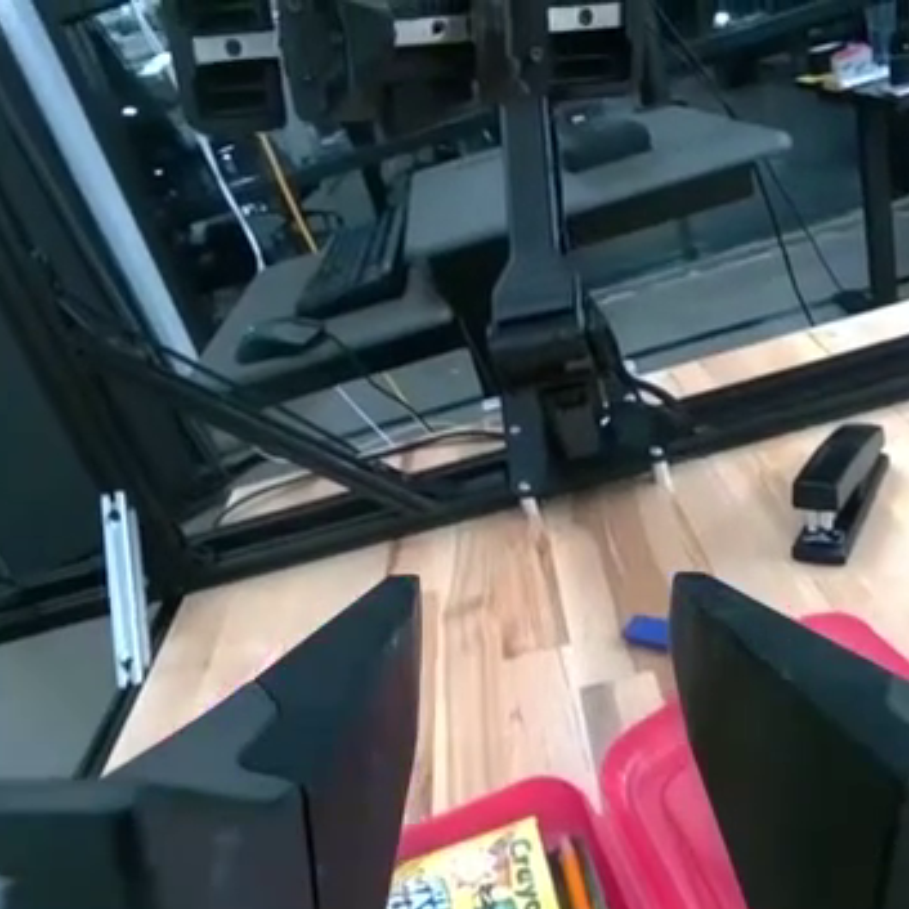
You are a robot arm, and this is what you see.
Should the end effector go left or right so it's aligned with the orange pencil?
right

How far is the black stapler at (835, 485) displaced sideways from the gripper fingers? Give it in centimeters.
right by 20.3

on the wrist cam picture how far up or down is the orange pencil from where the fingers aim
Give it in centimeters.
down by 23.0

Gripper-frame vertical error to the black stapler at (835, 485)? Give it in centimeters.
down by 13.1

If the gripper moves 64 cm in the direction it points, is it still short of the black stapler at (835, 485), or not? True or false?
False

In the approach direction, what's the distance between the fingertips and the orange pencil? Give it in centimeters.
18.5

